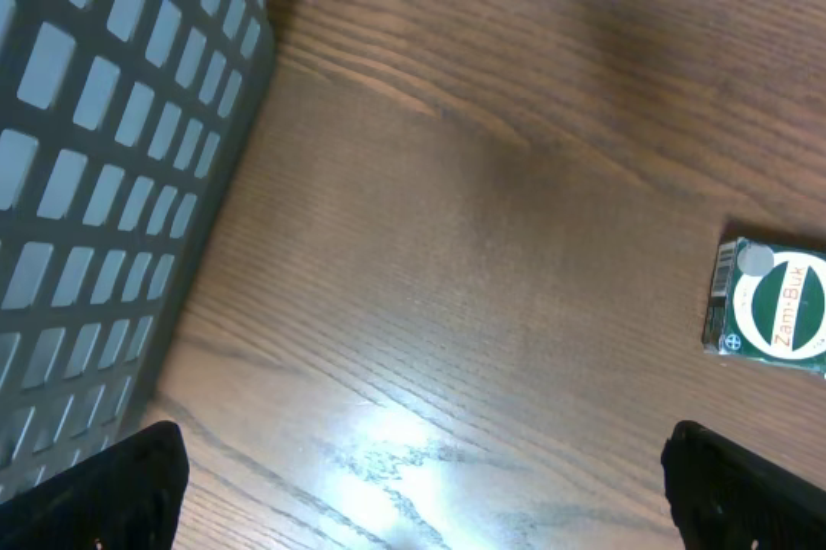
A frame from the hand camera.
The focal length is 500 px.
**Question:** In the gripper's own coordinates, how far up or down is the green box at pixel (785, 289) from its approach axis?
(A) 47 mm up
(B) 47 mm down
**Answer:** (B)

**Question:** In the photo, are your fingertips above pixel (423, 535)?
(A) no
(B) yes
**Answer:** (B)

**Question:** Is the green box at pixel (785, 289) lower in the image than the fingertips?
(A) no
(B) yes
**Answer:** (A)

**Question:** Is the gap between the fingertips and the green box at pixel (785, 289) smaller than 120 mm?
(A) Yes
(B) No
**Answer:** (B)

